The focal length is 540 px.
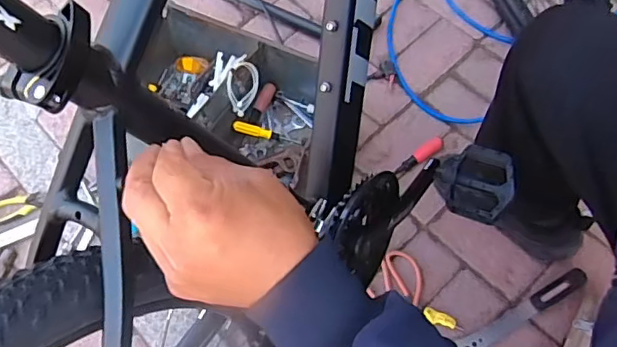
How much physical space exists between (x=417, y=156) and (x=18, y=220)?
763 millimetres

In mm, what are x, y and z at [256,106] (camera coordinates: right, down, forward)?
(-103, -132, 1068)

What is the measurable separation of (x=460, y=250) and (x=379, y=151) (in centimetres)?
24.6

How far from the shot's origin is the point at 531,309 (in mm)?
888

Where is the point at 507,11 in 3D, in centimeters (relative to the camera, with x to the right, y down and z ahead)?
(41.5, -33.5, 113.5)

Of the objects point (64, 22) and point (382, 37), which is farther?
point (382, 37)

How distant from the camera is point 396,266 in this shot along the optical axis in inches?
36.91

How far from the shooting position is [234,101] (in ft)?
3.18

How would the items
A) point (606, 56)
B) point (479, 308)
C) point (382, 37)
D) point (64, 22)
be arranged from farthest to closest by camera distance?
1. point (382, 37)
2. point (479, 308)
3. point (606, 56)
4. point (64, 22)

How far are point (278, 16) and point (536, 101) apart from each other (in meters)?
0.75

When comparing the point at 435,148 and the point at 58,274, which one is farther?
the point at 435,148

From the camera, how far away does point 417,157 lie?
103.3 cm

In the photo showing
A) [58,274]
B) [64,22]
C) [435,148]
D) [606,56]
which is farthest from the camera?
[435,148]

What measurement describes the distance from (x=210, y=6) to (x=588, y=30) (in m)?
0.86

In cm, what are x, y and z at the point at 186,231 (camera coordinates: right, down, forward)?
(-6.8, 3.3, 29.7)

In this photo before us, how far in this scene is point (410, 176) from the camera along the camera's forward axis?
1.02 m

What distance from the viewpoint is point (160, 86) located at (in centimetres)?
109.3

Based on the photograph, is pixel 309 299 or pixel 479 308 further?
pixel 479 308

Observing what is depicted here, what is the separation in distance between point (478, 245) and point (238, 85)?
519 millimetres

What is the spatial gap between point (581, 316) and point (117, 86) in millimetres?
854

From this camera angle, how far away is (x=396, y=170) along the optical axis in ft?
3.38

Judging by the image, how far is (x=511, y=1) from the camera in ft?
3.62

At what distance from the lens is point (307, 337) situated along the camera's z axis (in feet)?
1.06
